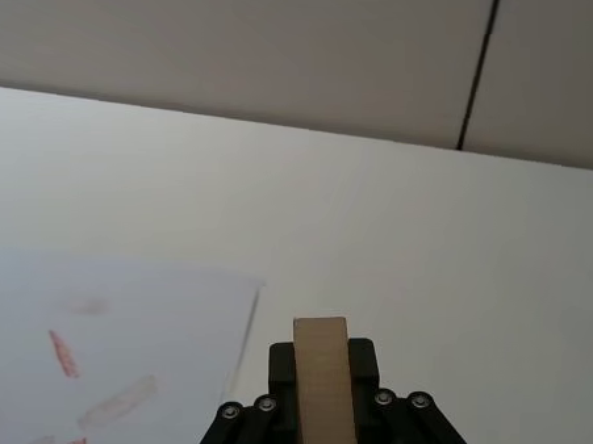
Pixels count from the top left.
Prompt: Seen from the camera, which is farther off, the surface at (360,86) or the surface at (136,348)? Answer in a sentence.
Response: The farther one is the surface at (360,86).

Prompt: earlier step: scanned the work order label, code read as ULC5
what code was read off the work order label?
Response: the code was ULC5.

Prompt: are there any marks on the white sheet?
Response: yes, it has a few reddish and pale pinkish-brown smudges on it.

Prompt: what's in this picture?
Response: a black gripper is holding a light brown, wood-like block over a white surface, with a marked sheet of white paper at the lower left.

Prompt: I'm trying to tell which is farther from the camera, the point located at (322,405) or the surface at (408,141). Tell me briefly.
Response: Farther: the surface at (408,141)

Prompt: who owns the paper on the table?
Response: i can't tell who owns it from the photo.

